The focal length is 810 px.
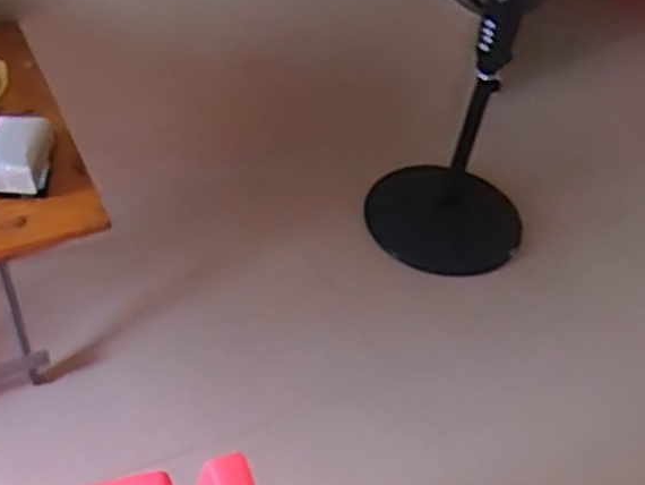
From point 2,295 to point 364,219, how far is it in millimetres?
949

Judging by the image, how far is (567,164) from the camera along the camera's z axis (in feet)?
7.308

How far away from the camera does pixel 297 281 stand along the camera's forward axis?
2122 millimetres

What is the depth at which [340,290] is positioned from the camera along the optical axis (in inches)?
82.43

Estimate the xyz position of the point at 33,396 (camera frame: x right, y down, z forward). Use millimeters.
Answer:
(-613, 326, 1644)

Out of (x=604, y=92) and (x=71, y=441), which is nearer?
(x=71, y=441)

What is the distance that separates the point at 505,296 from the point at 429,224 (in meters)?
0.255

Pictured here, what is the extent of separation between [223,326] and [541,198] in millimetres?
930

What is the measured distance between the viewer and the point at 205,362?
5.811 ft

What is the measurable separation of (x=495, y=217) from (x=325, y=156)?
478 millimetres

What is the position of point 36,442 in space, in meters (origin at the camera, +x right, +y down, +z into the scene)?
(-0.599, 0.420, 1.622)

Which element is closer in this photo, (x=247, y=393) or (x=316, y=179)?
(x=247, y=393)

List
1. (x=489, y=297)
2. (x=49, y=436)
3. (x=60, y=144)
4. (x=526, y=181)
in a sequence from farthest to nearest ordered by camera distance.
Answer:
(x=526, y=181), (x=489, y=297), (x=49, y=436), (x=60, y=144)

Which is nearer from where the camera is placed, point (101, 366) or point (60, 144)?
point (60, 144)

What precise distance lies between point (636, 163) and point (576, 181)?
0.468 feet

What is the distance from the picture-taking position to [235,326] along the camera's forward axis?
71.85 inches

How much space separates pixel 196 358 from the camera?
5.818 ft

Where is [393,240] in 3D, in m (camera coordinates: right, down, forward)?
(0.177, -0.003, 2.130)

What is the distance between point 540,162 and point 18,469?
152.4 cm

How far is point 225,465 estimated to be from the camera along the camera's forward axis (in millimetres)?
973

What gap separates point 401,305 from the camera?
6.727ft

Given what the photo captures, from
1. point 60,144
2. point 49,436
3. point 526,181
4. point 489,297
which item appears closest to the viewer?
point 60,144

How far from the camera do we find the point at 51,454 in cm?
162.0
